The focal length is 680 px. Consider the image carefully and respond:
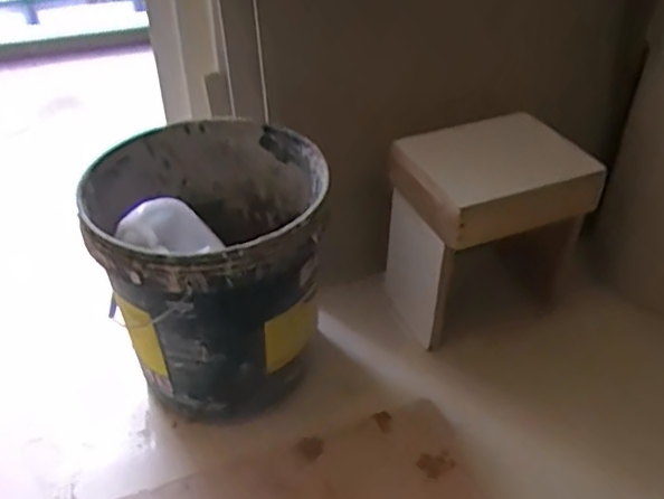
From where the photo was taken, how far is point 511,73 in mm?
1057

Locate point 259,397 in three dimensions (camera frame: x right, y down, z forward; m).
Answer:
(-0.100, 0.206, 0.943)

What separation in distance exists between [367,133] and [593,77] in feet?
1.351

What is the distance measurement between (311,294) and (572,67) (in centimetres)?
58.4

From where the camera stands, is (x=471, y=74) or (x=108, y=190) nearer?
(x=108, y=190)

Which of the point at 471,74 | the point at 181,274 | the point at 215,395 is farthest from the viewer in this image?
the point at 471,74

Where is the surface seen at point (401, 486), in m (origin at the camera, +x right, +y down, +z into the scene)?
(0.088, 0.298, 0.855)

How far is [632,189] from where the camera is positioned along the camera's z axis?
1.175m

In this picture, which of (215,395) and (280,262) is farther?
(215,395)

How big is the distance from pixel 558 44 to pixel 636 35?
0.131m

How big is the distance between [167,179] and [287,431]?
40.1 cm

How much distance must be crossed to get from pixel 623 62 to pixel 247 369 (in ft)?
2.547

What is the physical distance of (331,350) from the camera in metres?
0.950

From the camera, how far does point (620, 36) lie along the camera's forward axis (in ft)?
3.521

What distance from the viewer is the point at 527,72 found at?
42.06 inches

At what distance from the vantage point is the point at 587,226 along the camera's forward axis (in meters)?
1.242

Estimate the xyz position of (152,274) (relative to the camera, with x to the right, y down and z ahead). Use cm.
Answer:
(-19.8, 2.8, 74.9)

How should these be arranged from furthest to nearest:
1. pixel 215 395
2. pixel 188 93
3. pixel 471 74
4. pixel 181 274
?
1. pixel 188 93
2. pixel 471 74
3. pixel 215 395
4. pixel 181 274

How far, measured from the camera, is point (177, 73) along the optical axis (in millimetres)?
1147

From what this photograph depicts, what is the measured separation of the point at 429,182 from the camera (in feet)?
3.158

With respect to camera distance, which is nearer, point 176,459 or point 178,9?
point 176,459

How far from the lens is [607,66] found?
3.633 feet

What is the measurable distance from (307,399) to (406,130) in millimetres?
423
